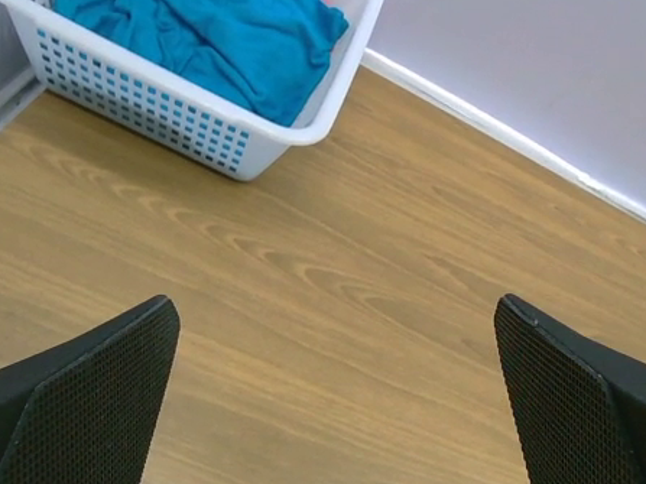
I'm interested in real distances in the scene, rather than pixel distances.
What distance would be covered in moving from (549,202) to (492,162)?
0.280 ft

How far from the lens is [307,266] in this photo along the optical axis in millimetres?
475

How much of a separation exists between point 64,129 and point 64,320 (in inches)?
6.57

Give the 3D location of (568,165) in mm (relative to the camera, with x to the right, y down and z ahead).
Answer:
(321, -100, 719)

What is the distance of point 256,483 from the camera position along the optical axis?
1.200 feet

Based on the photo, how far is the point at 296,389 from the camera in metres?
0.411

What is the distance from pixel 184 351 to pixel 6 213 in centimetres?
15.7

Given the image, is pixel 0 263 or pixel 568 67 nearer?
pixel 0 263

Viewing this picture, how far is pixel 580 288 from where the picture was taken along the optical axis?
0.596 m

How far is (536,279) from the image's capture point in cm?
57.6

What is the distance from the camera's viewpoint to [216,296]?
42.8 centimetres

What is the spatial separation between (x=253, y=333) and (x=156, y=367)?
288mm

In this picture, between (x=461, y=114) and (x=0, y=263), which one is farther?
(x=461, y=114)

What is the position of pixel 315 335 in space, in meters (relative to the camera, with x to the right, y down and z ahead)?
(-0.005, 0.073, 0.441)

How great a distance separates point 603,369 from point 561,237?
587 mm

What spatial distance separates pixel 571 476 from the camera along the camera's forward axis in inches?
3.82

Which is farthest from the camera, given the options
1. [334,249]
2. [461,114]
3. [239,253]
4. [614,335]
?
[461,114]

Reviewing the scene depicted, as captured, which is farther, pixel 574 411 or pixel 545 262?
pixel 545 262

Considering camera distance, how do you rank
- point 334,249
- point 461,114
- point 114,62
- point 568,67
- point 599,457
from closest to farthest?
point 599,457 → point 114,62 → point 334,249 → point 568,67 → point 461,114

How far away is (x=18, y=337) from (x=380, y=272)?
0.922ft

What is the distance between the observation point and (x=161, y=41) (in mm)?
499

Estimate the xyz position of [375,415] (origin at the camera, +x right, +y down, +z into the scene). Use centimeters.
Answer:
(3.9, 13.0, 42.2)

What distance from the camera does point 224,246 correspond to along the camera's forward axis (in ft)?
1.494
